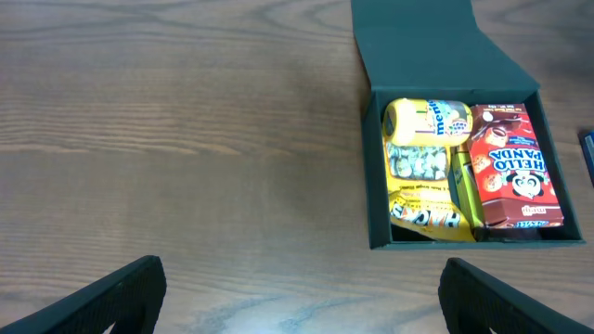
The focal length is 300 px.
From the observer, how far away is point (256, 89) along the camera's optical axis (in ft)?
1.483

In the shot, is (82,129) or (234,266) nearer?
(234,266)

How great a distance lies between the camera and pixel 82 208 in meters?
0.399

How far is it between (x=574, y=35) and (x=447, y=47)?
0.747 ft

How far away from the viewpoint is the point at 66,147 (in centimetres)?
42.8

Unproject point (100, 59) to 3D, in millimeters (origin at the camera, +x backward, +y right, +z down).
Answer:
(-476, -318, -172)

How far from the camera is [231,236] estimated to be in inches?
15.13

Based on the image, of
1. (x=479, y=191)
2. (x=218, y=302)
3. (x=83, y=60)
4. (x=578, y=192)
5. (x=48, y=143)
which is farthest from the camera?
(x=83, y=60)

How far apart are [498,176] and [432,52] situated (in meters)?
0.201

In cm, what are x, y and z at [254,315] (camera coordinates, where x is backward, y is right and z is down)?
(-35.4, -5.3, 17.5)

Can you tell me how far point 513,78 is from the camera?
0.367 m

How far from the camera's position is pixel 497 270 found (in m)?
0.364

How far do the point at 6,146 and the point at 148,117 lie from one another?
0.207 metres

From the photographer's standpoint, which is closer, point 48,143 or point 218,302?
point 218,302

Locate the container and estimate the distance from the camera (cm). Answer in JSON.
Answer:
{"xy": [371, 167], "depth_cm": 37.6}

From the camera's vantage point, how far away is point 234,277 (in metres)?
0.368

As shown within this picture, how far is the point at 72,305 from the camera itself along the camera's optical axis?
0.204 feet

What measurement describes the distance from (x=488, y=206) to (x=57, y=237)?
20.71 inches
